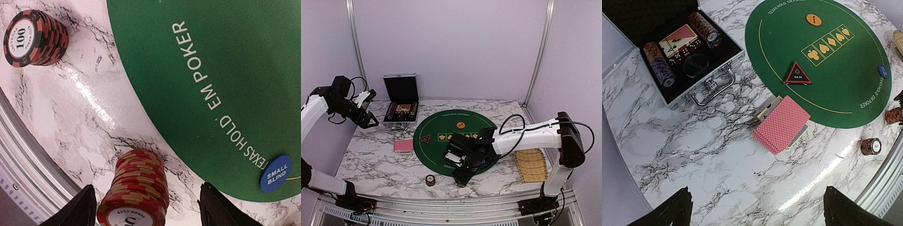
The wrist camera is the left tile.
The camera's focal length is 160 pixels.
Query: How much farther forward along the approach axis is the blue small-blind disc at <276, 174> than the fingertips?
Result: 1.0 inches
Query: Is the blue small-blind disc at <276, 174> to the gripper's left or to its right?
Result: right
